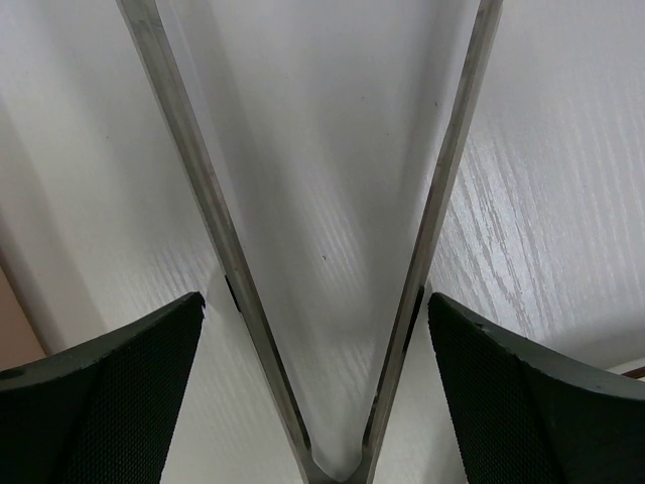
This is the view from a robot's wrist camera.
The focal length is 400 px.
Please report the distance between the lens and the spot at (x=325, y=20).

Roughly 130 mm

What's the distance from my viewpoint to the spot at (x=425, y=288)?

Roughly 149 mm

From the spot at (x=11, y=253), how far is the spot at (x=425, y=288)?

Roughly 163 mm

